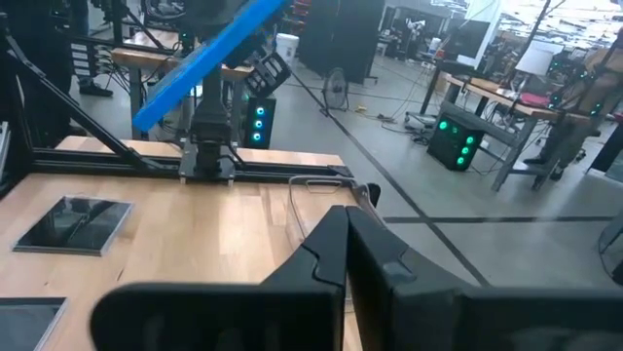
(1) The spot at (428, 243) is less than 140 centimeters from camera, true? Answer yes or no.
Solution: No.
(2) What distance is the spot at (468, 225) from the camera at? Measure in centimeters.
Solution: 258 centimeters.
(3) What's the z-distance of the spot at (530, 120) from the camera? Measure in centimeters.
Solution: 297 centimeters.
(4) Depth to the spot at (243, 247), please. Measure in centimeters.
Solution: 57 centimeters.
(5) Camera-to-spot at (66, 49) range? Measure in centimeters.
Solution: 169 centimeters.
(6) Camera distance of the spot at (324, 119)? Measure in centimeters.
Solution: 419 centimeters.
